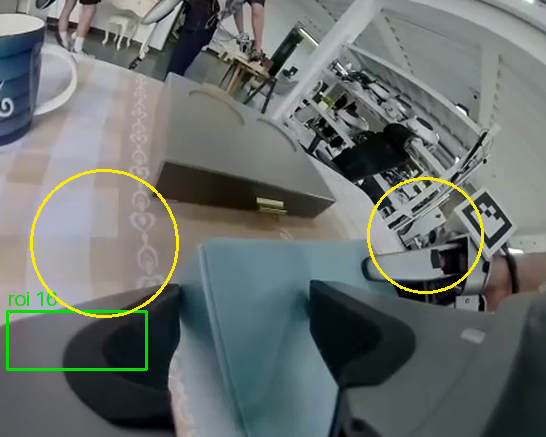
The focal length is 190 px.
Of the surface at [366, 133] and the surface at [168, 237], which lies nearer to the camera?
the surface at [168, 237]
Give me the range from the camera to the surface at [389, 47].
214 cm
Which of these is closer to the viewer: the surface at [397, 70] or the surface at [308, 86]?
the surface at [397, 70]
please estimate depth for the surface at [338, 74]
165 cm
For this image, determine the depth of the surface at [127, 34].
120 cm
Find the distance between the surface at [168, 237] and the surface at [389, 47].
393 cm
